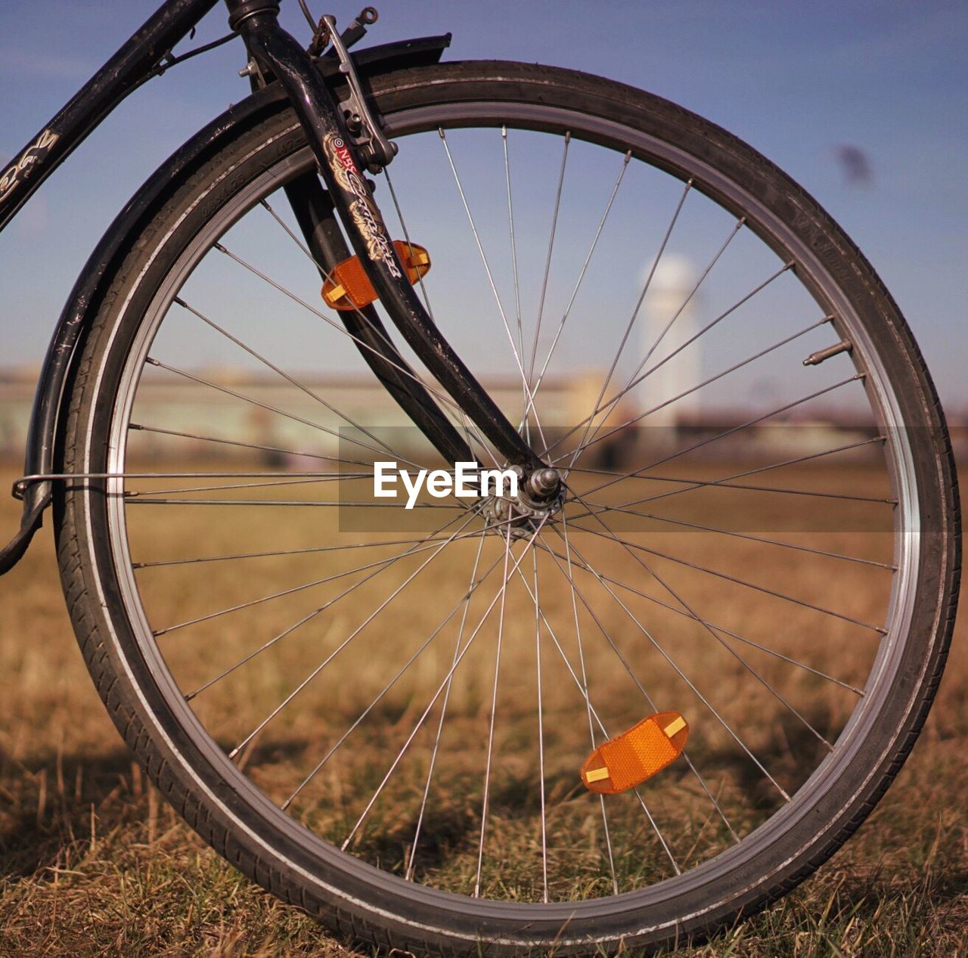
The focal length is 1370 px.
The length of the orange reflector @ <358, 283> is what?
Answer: About 9.0cm
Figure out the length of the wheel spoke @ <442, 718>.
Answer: About 26.4cm
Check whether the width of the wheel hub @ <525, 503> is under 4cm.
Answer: No
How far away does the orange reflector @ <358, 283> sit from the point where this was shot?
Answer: About 108.3cm
